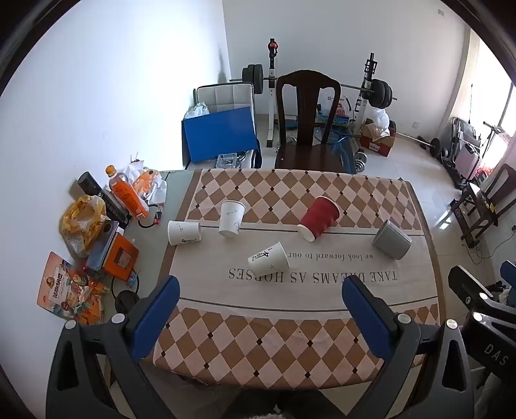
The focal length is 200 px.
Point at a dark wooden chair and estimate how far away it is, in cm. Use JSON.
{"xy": [308, 128], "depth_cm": 124.7}
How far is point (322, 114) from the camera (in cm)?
186.1
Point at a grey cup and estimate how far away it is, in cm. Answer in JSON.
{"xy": [392, 239], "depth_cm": 46.6}
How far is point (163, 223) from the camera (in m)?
0.62
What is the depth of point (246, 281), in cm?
50.2
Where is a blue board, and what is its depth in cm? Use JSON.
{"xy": [221, 133], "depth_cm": 116.6}
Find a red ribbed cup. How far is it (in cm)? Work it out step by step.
Location: (318, 218)
Opposite edges: (305, 239), (332, 200)
Apparent size = √((332 − 305)² + (239 − 200)²) = 47 px
True size ≈ 13.3 cm
Depth = focal length × true size / apparent size = 200 × 13.3 / 47 = 56.6 cm
